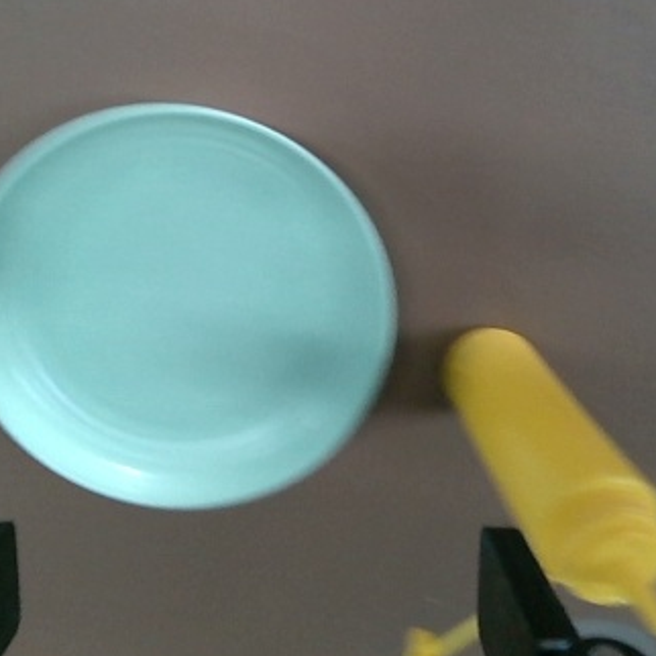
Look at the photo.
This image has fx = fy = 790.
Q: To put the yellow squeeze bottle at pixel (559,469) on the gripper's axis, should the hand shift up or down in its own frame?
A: down
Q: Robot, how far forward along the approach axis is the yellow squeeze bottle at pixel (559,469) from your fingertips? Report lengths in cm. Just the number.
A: 11.8
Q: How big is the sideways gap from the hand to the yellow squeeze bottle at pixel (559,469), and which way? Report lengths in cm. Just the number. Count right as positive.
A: +10.3
